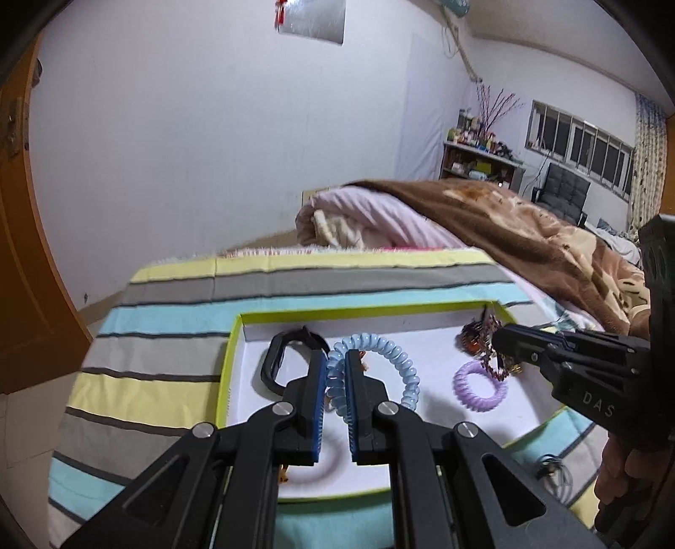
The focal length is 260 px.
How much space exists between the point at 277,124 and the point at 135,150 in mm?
650

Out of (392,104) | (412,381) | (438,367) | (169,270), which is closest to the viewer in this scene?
(412,381)

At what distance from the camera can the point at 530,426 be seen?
15.6cm

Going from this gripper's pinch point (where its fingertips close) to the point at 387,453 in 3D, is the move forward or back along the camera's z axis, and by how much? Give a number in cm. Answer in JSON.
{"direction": "back", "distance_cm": 6.9}

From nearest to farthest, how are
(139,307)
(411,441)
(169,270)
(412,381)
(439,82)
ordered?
(411,441) < (412,381) < (139,307) < (169,270) < (439,82)

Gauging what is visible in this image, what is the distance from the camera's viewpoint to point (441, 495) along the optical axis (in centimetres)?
4.0

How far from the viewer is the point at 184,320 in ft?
0.784

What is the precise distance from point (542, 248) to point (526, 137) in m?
2.087

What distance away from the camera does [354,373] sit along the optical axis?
0.311 feet

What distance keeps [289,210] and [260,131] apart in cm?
45.7

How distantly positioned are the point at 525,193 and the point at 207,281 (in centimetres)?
261.2

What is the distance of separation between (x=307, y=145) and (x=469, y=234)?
3.216 ft

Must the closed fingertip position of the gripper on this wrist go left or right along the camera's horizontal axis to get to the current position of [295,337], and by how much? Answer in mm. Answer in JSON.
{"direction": "left", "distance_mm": 32}

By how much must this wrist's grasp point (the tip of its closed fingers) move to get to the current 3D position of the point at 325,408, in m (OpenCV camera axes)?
(-0.006, 0.053, 0.048)

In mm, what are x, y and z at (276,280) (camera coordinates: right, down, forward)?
(-68, -12, 306)

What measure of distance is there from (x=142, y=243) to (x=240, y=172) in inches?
21.50

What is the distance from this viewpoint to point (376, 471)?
14.1 cm

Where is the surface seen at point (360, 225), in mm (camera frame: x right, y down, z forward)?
(63, -153, 596)

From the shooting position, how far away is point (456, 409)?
18.0cm

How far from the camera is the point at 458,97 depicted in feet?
5.605

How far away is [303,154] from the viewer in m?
1.190

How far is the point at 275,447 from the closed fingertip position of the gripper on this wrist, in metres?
0.071

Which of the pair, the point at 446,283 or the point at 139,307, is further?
the point at 446,283

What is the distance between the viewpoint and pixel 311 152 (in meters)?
1.213

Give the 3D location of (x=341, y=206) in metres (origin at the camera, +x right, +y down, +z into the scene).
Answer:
(0.019, -0.203, 0.609)

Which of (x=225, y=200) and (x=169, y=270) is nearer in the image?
(x=169, y=270)

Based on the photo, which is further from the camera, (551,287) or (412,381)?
(551,287)
